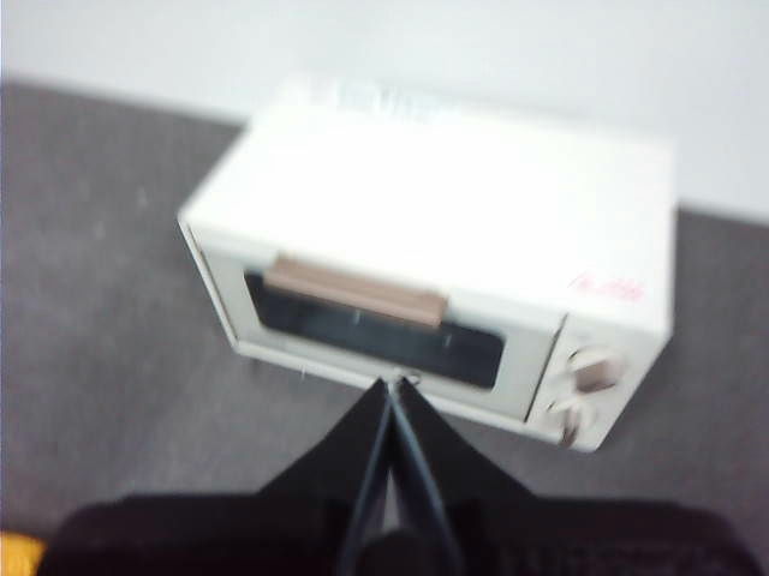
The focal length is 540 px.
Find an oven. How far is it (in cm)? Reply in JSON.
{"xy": [457, 204], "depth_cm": 42.0}
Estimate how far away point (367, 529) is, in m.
0.095
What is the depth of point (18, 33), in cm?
84.2
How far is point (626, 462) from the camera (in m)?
0.499
